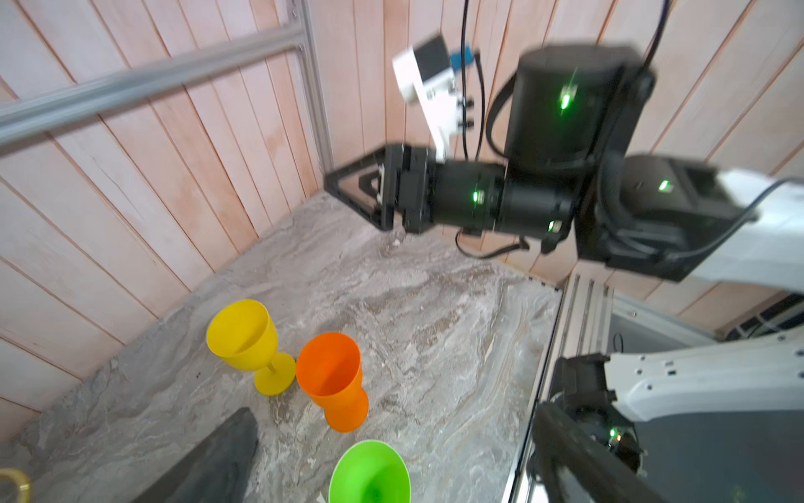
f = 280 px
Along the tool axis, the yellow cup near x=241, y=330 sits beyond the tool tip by 0.282 m.
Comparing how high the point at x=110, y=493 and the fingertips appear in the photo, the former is lower.
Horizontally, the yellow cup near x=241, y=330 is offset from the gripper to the left.
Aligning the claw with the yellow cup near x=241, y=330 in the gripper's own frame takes 0.239 m left and 0.206 m down.
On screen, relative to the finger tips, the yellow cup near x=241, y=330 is higher.
